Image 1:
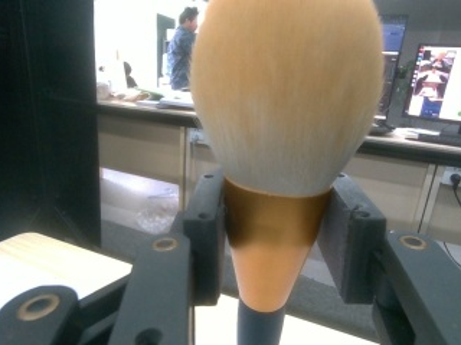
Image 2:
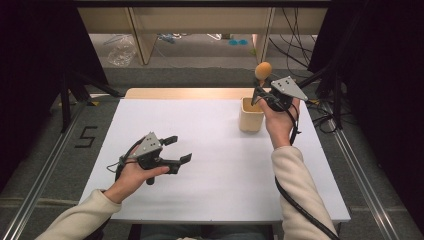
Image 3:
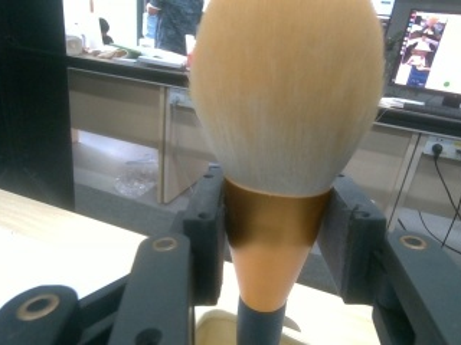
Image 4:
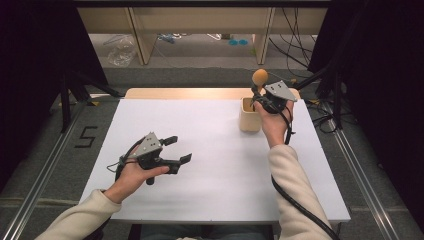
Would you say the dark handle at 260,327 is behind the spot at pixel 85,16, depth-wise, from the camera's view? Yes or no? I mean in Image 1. No
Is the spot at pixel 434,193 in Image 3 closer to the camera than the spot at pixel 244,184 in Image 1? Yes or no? No
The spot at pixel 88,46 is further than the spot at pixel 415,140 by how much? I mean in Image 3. 0.65m
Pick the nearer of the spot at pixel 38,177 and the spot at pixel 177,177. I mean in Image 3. The spot at pixel 38,177
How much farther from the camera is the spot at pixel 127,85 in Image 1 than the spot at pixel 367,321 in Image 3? 1.91m
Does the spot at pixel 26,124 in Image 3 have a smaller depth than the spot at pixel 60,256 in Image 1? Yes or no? No
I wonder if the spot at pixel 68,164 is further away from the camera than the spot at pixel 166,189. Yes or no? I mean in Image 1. No
